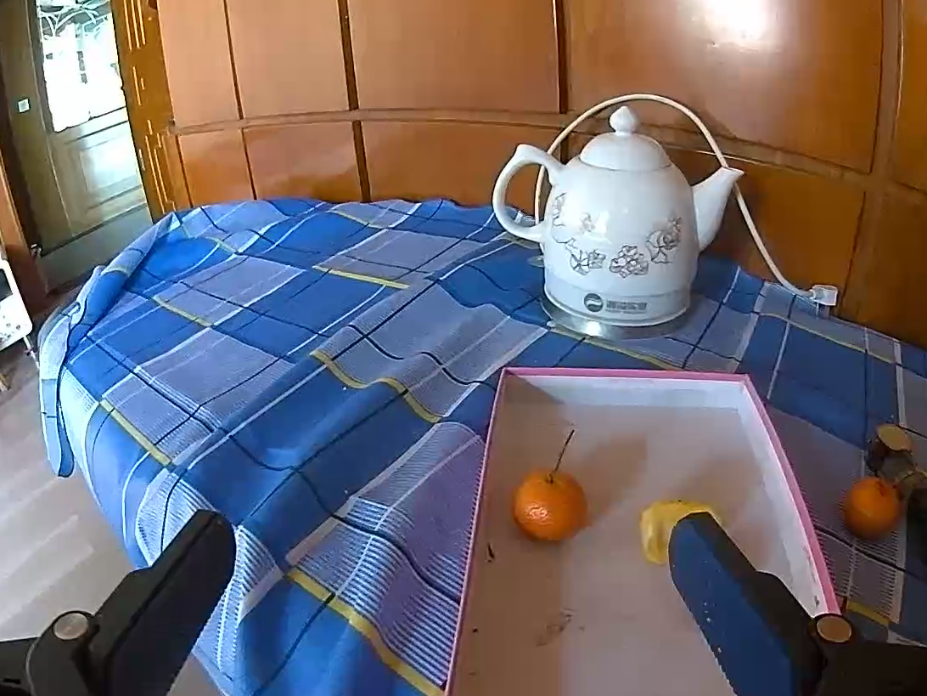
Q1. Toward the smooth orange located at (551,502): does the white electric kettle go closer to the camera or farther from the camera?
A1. closer

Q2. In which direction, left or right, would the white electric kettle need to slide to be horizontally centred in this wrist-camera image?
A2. left

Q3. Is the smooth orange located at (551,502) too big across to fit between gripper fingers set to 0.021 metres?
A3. yep

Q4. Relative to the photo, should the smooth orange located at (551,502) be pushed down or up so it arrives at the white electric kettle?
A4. up

